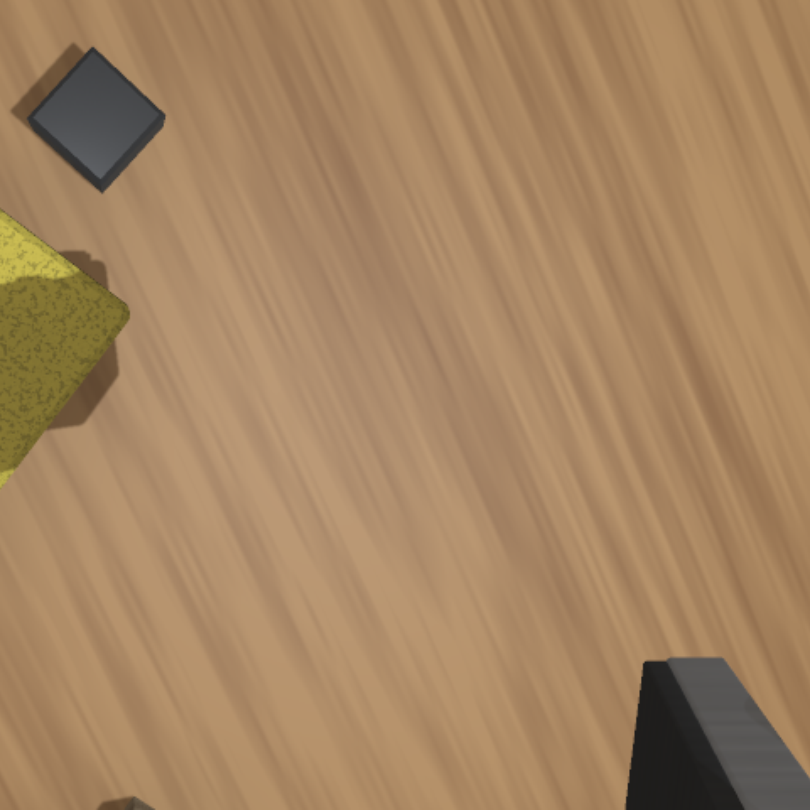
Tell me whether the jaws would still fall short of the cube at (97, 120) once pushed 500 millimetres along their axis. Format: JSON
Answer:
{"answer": false}
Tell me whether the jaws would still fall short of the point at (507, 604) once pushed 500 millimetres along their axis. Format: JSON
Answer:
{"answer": false}
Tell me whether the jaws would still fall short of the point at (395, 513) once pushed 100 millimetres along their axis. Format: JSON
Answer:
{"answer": true}
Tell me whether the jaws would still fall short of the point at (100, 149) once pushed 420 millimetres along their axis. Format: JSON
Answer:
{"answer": false}
